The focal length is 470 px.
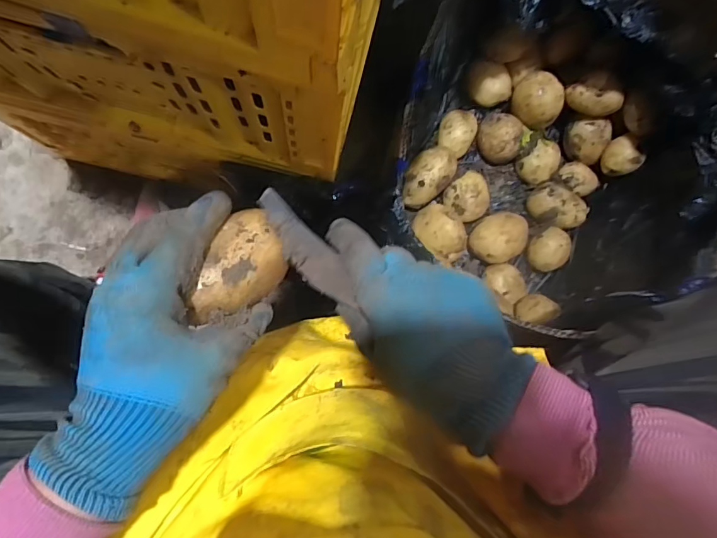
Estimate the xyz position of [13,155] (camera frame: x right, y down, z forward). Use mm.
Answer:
(-511, -169, 697)

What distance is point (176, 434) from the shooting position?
239mm

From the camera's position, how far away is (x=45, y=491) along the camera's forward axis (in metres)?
0.216

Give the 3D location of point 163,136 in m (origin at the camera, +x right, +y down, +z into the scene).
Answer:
(-0.198, -0.135, 0.478)

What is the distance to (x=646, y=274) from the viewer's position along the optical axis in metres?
0.593

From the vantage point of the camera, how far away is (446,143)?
0.722 meters

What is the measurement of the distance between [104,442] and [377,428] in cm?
15.7

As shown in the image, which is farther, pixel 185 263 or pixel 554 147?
pixel 554 147

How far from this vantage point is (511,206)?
0.746 metres

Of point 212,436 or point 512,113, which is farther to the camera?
point 512,113

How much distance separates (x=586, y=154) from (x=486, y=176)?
160 mm

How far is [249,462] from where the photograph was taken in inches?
11.91

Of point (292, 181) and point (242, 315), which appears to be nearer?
point (242, 315)

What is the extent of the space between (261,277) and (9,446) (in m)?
0.170

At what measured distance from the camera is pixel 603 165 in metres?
0.729

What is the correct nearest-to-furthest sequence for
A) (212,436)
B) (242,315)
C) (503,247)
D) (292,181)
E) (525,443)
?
(525,443), (242,315), (212,436), (292,181), (503,247)

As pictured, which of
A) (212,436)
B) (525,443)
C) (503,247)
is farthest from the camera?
(503,247)

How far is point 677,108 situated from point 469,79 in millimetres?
285

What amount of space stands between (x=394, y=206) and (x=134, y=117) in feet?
0.886

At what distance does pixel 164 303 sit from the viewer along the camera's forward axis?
24.0cm

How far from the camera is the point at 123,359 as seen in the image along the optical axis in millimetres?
227

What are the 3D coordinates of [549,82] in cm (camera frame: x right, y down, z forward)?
(28.4, -27.6, 69.8)

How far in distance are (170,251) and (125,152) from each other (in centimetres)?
43.0
